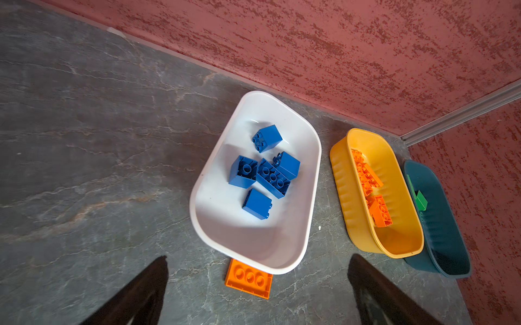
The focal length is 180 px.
Suppose you drive the end effector forward by 590 mm. Would you still come up short of the blue lego @ (266, 138)? Answer yes or no.
No
Suppose you drive the end effector forward by 40 mm. Would you still come up short of the orange lego @ (247, 279)? Answer yes or no.
Yes
Homework: in the wrist camera image, how far above or below the gripper axis is the orange lego @ (247, 279)? Answer in a sentence.
Offset is 161 mm down.
What side-to-side motion aligns the claw with the blue lego @ (266, 138)? Tell me briefly.
18 mm to the right, more or less.
Sideways distance, fingertips to the orange lego @ (247, 279)? Tell me briefly.
Approximately 14 mm to the left.
